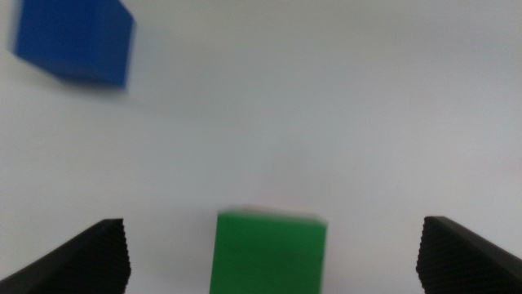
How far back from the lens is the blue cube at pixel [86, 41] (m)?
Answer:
It's roughly 0.204 meters from the lens.
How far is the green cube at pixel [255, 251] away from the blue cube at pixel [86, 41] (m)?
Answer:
0.146 meters
